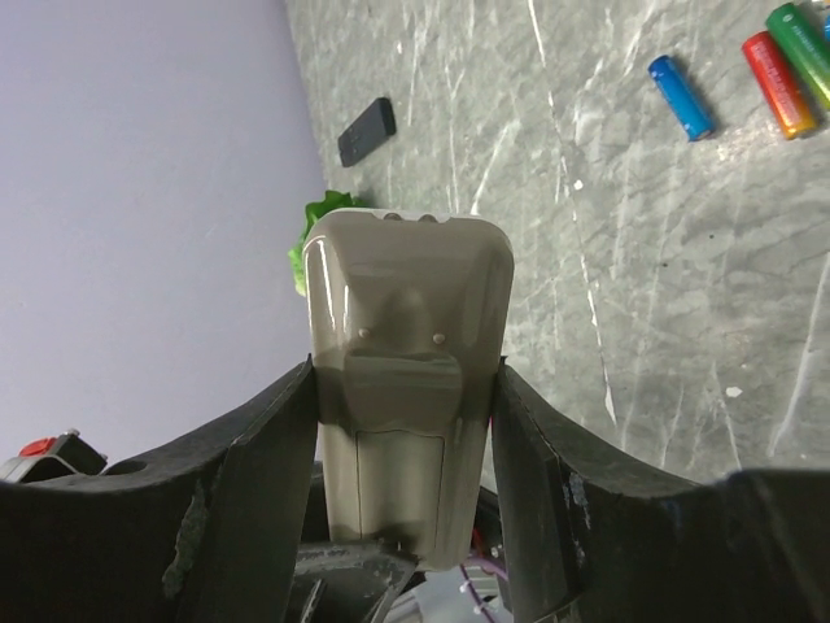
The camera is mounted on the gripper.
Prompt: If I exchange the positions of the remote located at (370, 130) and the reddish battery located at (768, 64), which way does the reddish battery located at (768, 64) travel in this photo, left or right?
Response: left

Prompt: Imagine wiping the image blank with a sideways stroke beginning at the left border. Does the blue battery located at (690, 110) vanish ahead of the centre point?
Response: no

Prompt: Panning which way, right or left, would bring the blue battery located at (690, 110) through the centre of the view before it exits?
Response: right

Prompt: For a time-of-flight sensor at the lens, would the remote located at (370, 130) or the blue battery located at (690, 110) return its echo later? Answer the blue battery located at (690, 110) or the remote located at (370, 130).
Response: the remote

